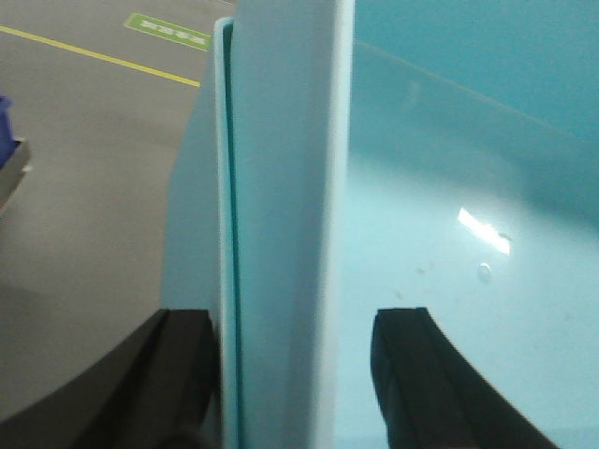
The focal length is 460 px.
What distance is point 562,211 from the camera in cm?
26.9

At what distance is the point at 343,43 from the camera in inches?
3.50

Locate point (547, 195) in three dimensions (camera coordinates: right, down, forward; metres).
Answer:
(0.149, -0.004, 0.266)

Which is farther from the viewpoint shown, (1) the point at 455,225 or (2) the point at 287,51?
(1) the point at 455,225

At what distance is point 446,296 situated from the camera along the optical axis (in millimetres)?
217

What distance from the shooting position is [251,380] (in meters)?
0.101

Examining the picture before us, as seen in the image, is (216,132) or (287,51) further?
(216,132)

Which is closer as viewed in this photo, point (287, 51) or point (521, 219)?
point (287, 51)

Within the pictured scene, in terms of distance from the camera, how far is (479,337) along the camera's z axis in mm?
220

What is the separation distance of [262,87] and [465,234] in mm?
154

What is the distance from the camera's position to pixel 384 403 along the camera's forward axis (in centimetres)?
9.0

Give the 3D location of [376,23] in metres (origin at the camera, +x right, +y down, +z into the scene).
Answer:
(0.043, -0.087, 0.224)

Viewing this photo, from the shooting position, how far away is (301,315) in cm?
8.4

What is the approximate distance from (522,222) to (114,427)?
0.237 metres

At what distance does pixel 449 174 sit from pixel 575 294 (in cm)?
9.9

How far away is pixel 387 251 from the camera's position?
219 mm

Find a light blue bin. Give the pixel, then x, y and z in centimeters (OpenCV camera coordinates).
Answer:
[448, 139], at (8.4, -3.3, 24.2)
